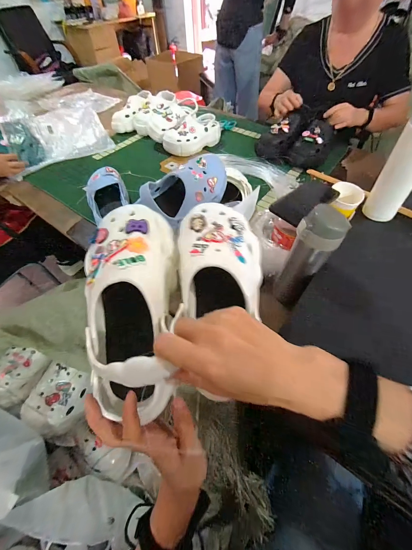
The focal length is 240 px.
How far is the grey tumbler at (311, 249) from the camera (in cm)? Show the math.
Opposite edges: (339, 211), (274, 295)
True size ≈ 20.2 cm
Size in pixels = √((339 − 274)² + (295 − 211)²) = 106 px
Distance = focal length × true size ÷ size in pixels = 240 × 20.2 ÷ 106 = 45.7 cm
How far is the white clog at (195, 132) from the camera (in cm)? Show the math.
Opposite edges: (163, 148), (219, 123)
True size ≈ 24.0 cm
Size in pixels = √((219 − 163)² + (148 − 123)²) = 61 px
Distance = focal length × true size ÷ size in pixels = 240 × 24.0 ÷ 61 = 94.4 cm
